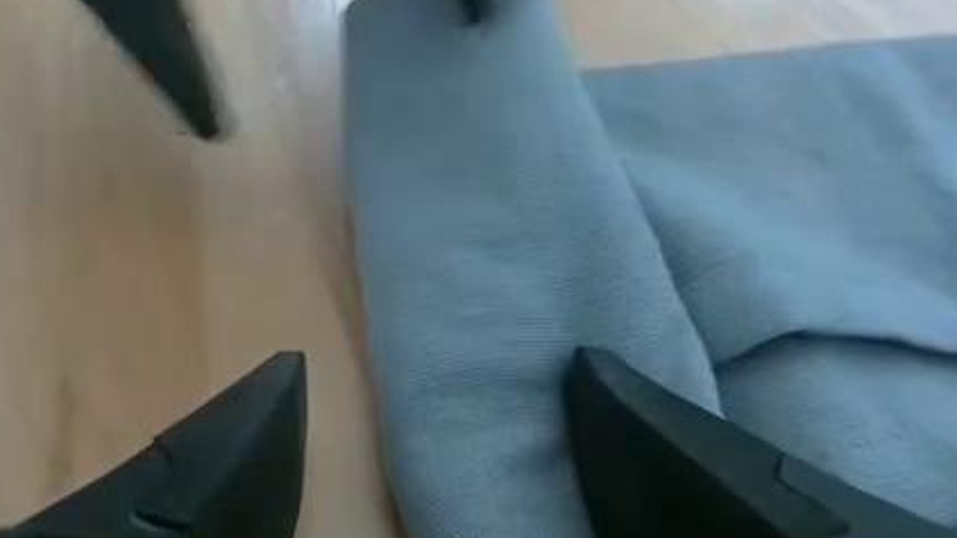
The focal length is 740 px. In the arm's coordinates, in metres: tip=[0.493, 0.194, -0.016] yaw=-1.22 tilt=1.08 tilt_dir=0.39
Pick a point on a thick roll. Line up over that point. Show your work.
Thick roll: pixel (475, 296)
Where the gripper would land: (446, 378)
Offset right in the image ≈ 0.005 m
Offset up in the image ≈ 0.010 m
Image right, in the arm's axes = (cos(yaw), sin(yaw)) = (cos(-1.22), sin(-1.22)) = (0.344, -0.939)
Image up, in the arm's axes = (-sin(yaw), cos(yaw)) = (0.939, 0.344)
Move = offset right × image right + offset up × image up = 0.005 × (0.344, -0.939) + 0.010 × (0.939, 0.344) = (0.011, -0.001) m
New position = tip + move = (0.493, 0.194) + (0.011, -0.001) = (0.504, 0.193) m
Length of the move = √(0.011² + (-0.001)²) = 0.011 m
Lined up before the move (within 0.02 m)? 0.011 < 0.02, so yes
